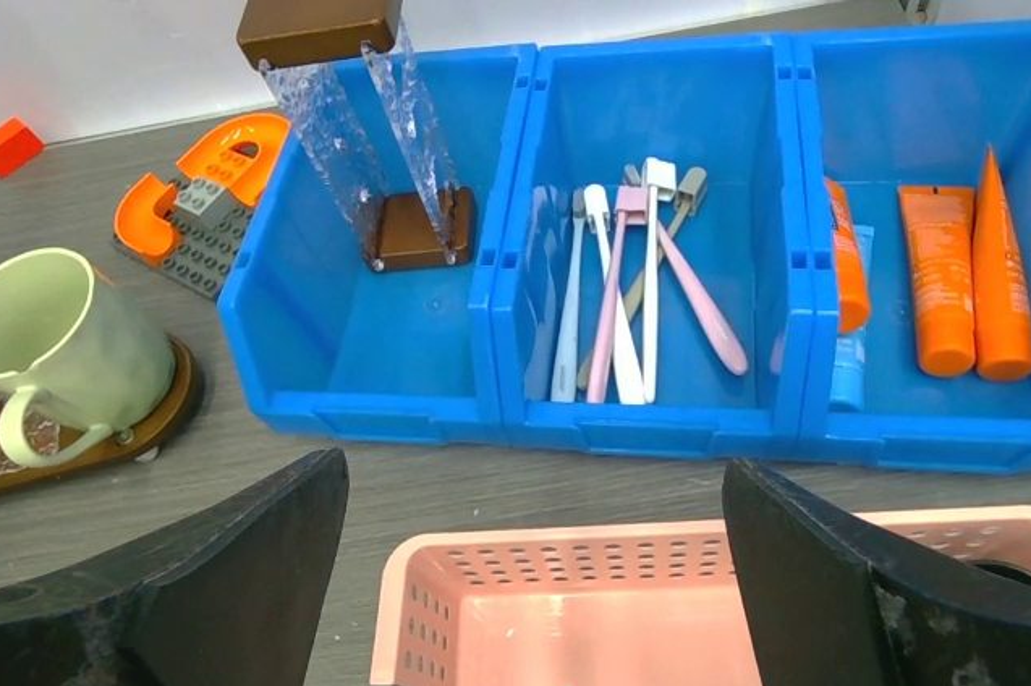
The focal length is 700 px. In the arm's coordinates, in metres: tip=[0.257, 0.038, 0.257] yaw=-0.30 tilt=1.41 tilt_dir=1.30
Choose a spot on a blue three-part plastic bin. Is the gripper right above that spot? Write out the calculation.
Blue three-part plastic bin: pixel (398, 356)
Spot straight below the gripper: (616, 662)
Gap right in the picture ≈ -0.137 m
Gap up in the picture ≈ 0.197 m
Picture right, in the arm's axes = (cos(yaw), sin(yaw)) = (cos(-0.30), sin(-0.30)) = (0.955, -0.296)
Picture up, in the arm's axes = (-sin(yaw), cos(yaw)) = (0.296, 0.955)
Move = gap right × picture right + gap up × picture up = -0.137 × (0.955, -0.296) + 0.197 × (0.296, 0.955) = (-0.073, 0.229) m
New position = tip + move = (0.257, 0.038) + (-0.073, 0.229) = (0.184, 0.267) m
Length of the move = √((-0.073)² + 0.229²) = 0.240 m
Lined up (within 0.02 m)? 0.240 ≥ 0.02, so no
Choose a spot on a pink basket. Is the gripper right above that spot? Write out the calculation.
Pink basket: pixel (565, 667)
Spot straight below the gripper: (616, 662)
Gap right in the picture ≈ -0.026 m
Gap up in the picture ≈ -0.002 m
Picture right, in the arm's axes = (cos(yaw), sin(yaw)) = (cos(-0.30), sin(-0.30)) = (0.955, -0.296)
Picture up, in the arm's axes = (-sin(yaw), cos(yaw)) = (0.296, 0.955)
Move = gap right × picture right + gap up × picture up = -0.026 × (0.955, -0.296) + (-0.002) × (0.296, 0.955) = (-0.025, 0.006) m
New position = tip + move = (0.257, 0.038) + (-0.025, 0.006) = (0.232, 0.044) m
Length of the move = √((-0.025)² + 0.006²) = 0.026 m
Lined up (within 0.02 m)? 0.026 ≥ 0.02, so no
